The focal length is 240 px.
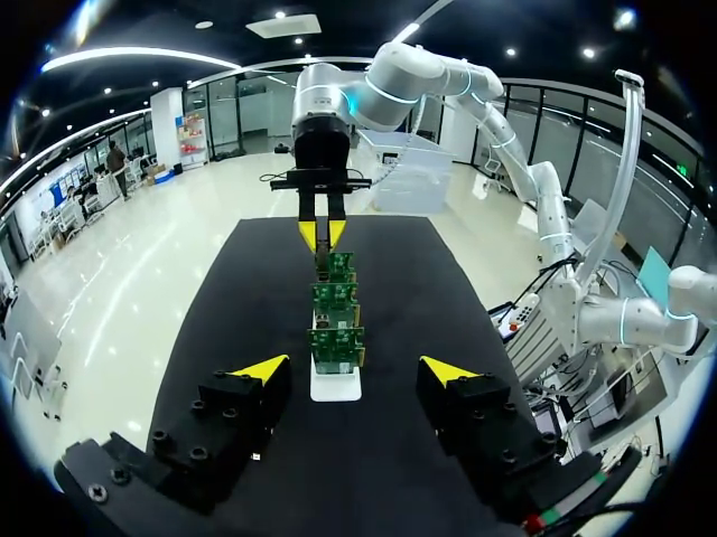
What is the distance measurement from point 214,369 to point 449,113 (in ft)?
19.766

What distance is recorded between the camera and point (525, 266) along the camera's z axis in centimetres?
203.1

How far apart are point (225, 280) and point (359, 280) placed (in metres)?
0.338

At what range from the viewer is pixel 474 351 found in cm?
41.0

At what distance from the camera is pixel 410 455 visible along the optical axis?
0.861ft

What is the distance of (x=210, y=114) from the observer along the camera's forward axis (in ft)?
12.783

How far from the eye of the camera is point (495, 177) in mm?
4236

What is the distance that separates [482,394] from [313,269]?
21.41 inches

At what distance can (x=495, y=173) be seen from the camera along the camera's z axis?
421.4 centimetres

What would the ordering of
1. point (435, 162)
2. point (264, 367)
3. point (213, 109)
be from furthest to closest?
1. point (213, 109)
2. point (435, 162)
3. point (264, 367)

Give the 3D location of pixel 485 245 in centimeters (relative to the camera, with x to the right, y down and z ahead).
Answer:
(133.6, -28.8, 226.5)

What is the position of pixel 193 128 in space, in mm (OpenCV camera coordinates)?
(-4006, -3458, 3768)

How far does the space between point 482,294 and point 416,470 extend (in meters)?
1.696

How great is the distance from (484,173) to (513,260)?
398.2 centimetres

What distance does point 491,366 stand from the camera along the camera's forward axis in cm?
38.1

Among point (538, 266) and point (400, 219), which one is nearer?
point (400, 219)

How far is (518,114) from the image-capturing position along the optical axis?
3154 millimetres

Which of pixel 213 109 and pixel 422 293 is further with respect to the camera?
pixel 213 109

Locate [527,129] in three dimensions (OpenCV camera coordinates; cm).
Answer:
(321.7, -277.4, 306.9)

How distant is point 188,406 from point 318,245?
1.175 ft

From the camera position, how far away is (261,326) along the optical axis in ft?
1.421

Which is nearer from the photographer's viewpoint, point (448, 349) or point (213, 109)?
point (448, 349)

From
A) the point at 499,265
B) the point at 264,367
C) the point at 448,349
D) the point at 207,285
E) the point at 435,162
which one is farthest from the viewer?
the point at 435,162
